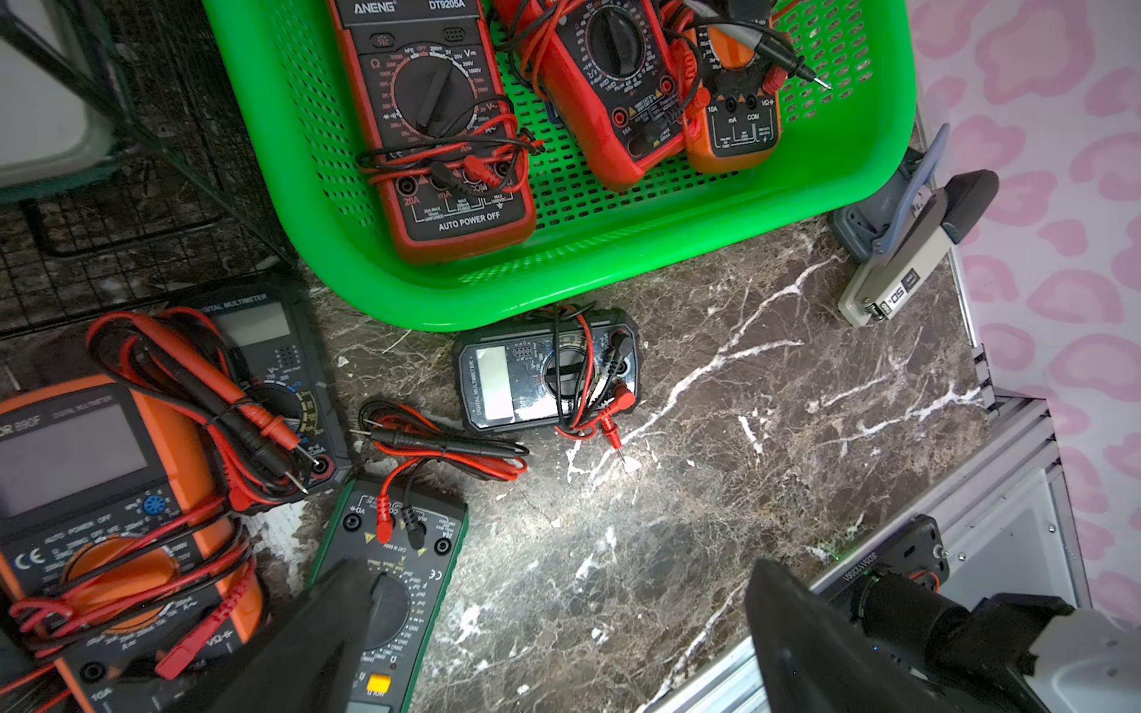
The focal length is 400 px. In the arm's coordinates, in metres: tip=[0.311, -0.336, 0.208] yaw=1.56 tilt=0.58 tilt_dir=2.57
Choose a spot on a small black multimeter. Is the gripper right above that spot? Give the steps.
Small black multimeter: at (546, 370)
Spot straight below the gripper: (472, 444)
Error right in the picture ≈ 0.045 m
Error up in the picture ≈ 0.043 m
Picture right, in the arm's axes = (cos(yaw), sin(yaw)) = (cos(1.56), sin(1.56)) = (0.011, 1.000)
Picture up, in the arm's axes = (-sin(yaw), cos(yaw)) = (-1.000, 0.011)
Move = error right × picture right + error up × picture up = 0.045 × (0.011, 1.000) + 0.043 × (-1.000, 0.011) = (-0.043, 0.045) m
New position = tip + move = (0.311, -0.336) + (-0.043, 0.045) = (0.268, -0.291) m
Distance to move = √((-0.043)² + 0.045²) = 0.062 m
Lined up (within 0.02 m)? 0.062 ≥ 0.02, so no
